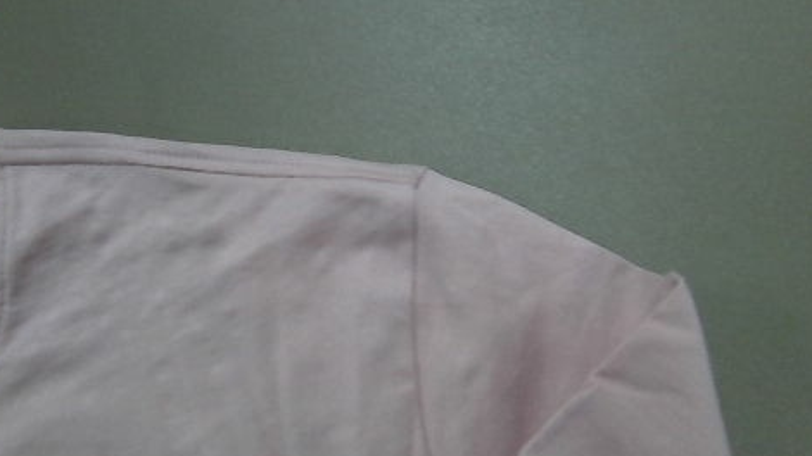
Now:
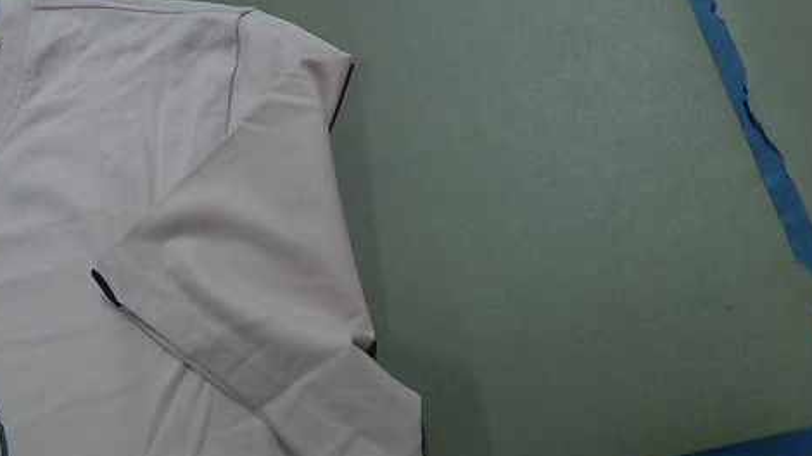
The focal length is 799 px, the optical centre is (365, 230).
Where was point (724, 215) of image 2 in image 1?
out of view
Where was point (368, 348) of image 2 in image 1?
out of view
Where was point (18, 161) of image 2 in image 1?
out of view
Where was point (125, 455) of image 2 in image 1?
out of view
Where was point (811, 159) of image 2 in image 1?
out of view
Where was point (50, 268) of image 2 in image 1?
out of view
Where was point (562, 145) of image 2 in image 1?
out of view
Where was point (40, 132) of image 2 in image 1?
[40, 408]
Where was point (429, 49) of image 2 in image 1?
[760, 248]
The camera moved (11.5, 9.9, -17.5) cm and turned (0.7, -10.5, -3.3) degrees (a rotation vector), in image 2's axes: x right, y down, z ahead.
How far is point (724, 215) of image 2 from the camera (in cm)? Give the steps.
In image 1: out of view, so can't triangulate
Depth by eye ≈ 31.1 cm
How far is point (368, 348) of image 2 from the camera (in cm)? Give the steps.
In image 1: out of view, so can't triangulate
Depth by eye ≈ 32.4 cm
